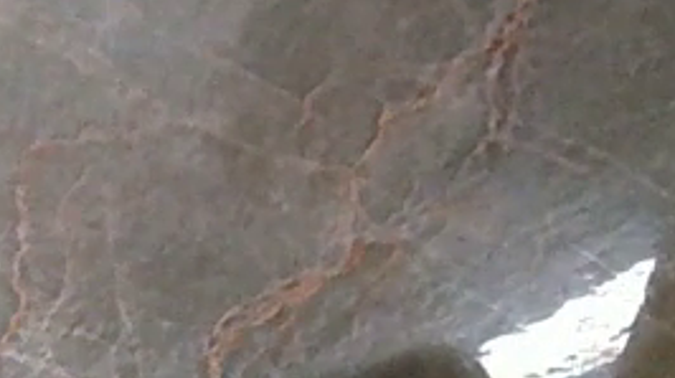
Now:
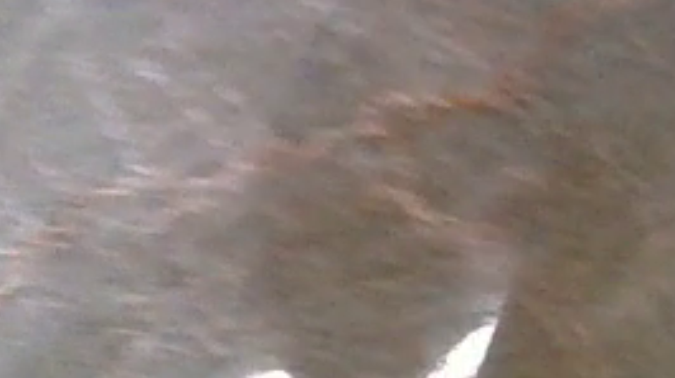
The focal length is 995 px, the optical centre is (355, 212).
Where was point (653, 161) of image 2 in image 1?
out of view
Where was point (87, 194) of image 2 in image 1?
out of view
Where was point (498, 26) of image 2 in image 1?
out of view
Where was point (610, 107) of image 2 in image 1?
out of view
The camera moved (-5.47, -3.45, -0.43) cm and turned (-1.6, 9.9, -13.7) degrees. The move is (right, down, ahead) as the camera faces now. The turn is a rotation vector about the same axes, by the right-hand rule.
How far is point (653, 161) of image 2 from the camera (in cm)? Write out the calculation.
Match in image 1: out of view, so can't triangulate
Depth ≈ 8.0 cm
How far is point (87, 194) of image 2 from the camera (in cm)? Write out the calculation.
Match in image 1: out of view, so can't triangulate
Depth ≈ 9.4 cm
